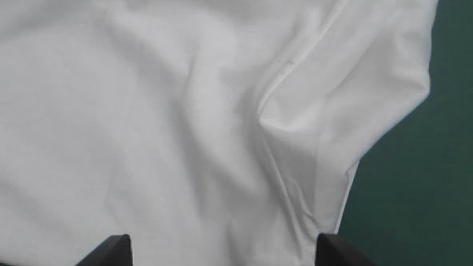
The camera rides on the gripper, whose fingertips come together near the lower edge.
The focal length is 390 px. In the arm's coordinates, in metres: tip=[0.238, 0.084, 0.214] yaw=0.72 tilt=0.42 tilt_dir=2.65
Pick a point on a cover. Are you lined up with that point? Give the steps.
Cover: pixel (161, 161)
Spot straight below the gripper: (248, 218)
Gap right in the image ≈ -0.060 m
Gap up in the image ≈ 0.034 m
Image right, in the arm's axes = (cos(yaw), sin(yaw)) = (cos(0.72), sin(0.72)) = (0.752, 0.659)
Image up, in the arm's axes = (-sin(yaw), cos(yaw)) = (-0.659, 0.752)
Move = gap right × image right + gap up × image up = -0.060 × (0.752, 0.659) + 0.034 × (-0.659, 0.752) = (-0.068, -0.014) m
Goal = tip + move = (0.238, 0.084) + (-0.068, -0.014) = (0.170, 0.070) m
Length of the move = √((-0.068)² + (-0.014)²) = 0.069 m
Lined up (within 0.02 m)? 0.069 ≥ 0.02, so no
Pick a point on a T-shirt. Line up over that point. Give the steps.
T-shirt: pixel (122, 105)
Spot straight below the gripper: (248, 218)
Gap right in the image ≈ -0.087 m
Gap up in the image ≈ 0.070 m
Image right, in the arm's axes = (cos(yaw), sin(yaw)) = (cos(0.72), sin(0.72)) = (0.752, 0.659)
Image up, in the arm's axes = (-sin(yaw), cos(yaw)) = (-0.659, 0.752)
Move = gap right × image right + gap up × image up = -0.087 × (0.752, 0.659) + 0.070 × (-0.659, 0.752) = (-0.112, -0.005) m
Goal = tip + move = (0.238, 0.084) + (-0.112, -0.005) = (0.126, 0.079) m
Length of the move = √((-0.112)² + (-0.005)²) = 0.112 m
Lined up before moving (within 0.02 m)? 0.112 ≥ 0.02, so no
